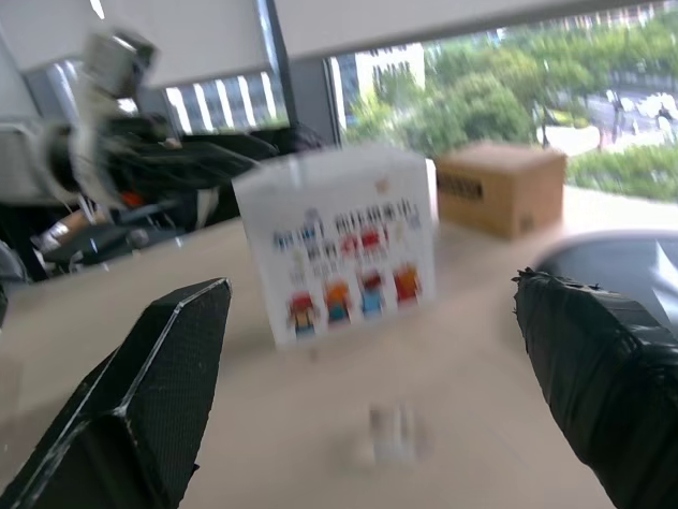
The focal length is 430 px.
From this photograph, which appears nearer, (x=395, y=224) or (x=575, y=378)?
(x=575, y=378)

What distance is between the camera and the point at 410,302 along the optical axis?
0.379 m

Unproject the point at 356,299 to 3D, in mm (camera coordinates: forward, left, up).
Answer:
(365, -15, -38)

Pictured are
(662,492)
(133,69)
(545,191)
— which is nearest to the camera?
(662,492)

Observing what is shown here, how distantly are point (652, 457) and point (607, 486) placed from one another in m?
0.013

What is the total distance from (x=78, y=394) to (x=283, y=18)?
1048 mm

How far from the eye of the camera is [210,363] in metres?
0.085

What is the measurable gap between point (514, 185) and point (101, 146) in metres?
0.392

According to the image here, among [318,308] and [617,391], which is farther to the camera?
[318,308]

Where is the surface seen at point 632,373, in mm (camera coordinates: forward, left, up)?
(63, -43, -18)

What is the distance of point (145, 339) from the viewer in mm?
68

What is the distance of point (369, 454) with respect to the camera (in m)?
0.252

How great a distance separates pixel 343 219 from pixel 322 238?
2.3 centimetres

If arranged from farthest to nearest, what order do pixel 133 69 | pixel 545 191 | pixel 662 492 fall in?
1. pixel 545 191
2. pixel 133 69
3. pixel 662 492

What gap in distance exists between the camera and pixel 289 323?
35.7 centimetres

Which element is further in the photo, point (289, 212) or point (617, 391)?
point (289, 212)

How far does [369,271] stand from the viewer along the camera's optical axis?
36.1cm

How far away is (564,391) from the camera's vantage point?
79 millimetres

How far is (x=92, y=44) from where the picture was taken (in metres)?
0.287

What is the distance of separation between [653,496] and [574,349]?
0.023 meters

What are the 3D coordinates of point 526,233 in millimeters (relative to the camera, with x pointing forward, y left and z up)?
(491, -215, 24)

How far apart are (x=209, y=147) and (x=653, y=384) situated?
0.300m

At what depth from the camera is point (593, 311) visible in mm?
73
